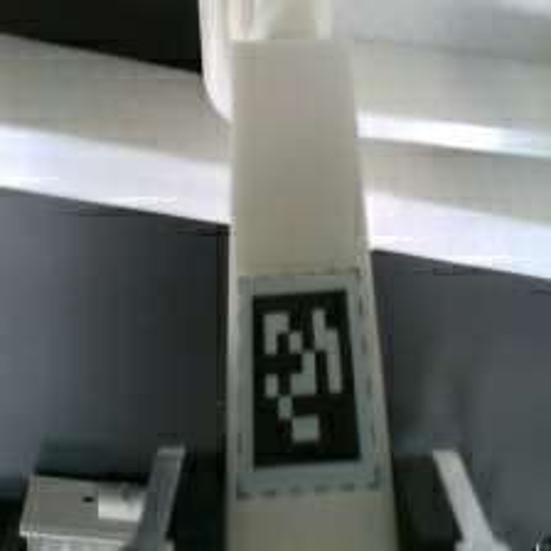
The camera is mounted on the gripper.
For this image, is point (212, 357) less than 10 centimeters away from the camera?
nope

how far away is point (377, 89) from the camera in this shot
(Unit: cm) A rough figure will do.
16 centimeters

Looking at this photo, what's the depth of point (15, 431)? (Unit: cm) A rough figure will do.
31 centimeters

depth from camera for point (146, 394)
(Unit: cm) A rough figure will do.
29 centimeters

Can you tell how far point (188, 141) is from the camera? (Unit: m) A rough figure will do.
0.16 meters

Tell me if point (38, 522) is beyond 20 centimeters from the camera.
yep

